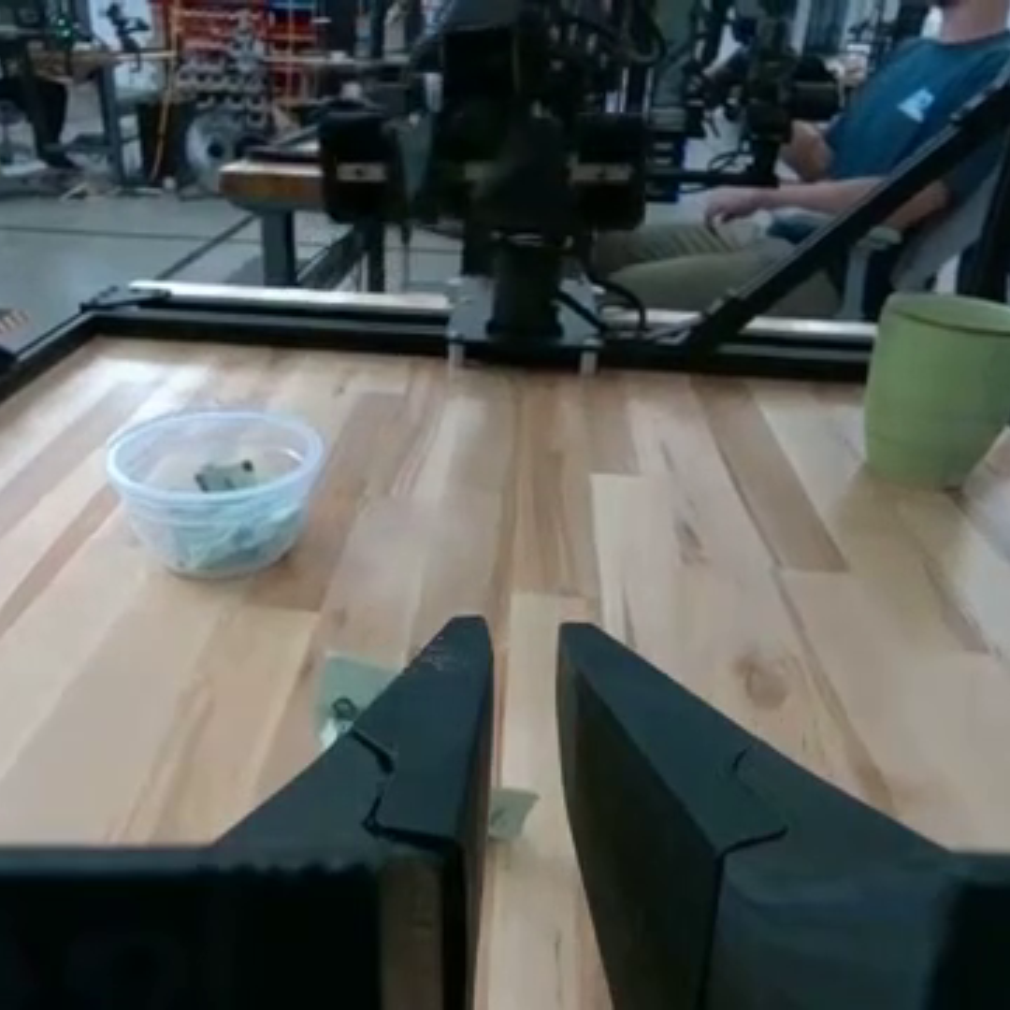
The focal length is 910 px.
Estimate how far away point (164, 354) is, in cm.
72.9
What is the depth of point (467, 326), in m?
0.748
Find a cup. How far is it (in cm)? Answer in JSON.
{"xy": [958, 346], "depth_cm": 51.7}
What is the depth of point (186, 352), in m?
0.738
